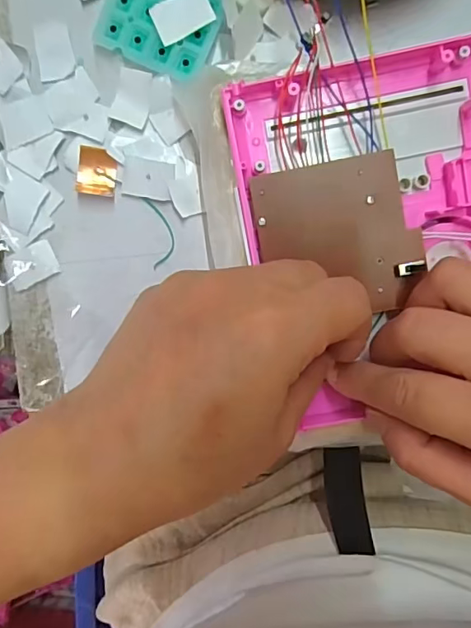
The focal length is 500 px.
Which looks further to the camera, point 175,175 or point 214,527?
point 214,527

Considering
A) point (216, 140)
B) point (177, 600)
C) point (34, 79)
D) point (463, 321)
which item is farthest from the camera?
point (177, 600)

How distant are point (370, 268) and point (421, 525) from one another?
6.98 inches

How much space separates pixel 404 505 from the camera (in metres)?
0.325

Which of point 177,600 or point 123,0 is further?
point 177,600

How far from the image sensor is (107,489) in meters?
0.157

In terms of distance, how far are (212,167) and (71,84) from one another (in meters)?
0.098

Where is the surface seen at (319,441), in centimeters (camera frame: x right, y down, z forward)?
(4.2, 6.3, 24.9)

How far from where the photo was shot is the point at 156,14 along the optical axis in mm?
251

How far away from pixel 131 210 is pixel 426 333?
167mm

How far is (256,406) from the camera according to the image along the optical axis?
15.8 cm

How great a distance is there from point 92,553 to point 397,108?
22.9 centimetres

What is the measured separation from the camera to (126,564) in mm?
379

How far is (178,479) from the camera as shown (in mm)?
156

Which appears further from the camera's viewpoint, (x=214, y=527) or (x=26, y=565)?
(x=214, y=527)

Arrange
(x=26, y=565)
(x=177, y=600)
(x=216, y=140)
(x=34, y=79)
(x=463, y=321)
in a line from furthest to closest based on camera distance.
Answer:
(x=177, y=600)
(x=34, y=79)
(x=216, y=140)
(x=463, y=321)
(x=26, y=565)

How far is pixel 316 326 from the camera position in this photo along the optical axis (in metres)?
0.166

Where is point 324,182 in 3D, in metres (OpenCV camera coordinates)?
(0.042, -0.062, 0.233)

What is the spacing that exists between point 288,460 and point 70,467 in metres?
0.219

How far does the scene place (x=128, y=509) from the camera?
0.157 meters

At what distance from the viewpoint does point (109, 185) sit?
0.272m

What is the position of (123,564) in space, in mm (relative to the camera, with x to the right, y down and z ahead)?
(-87, 193, 384)

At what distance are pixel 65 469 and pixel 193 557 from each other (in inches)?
8.56
